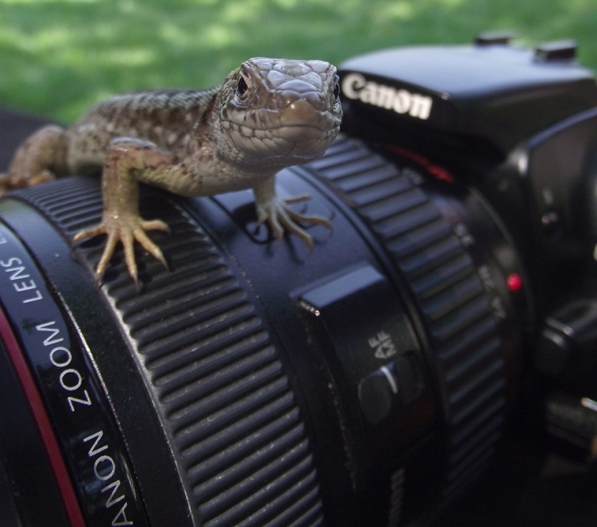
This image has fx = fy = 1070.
**Question:** What distance is the zoom ring seen at (x=433, y=301) from the camera at? Answer in a sentence.
**Answer:** Along the camera's viewing axis, the zoom ring seen at (x=433, y=301) is 16.8 cm out.

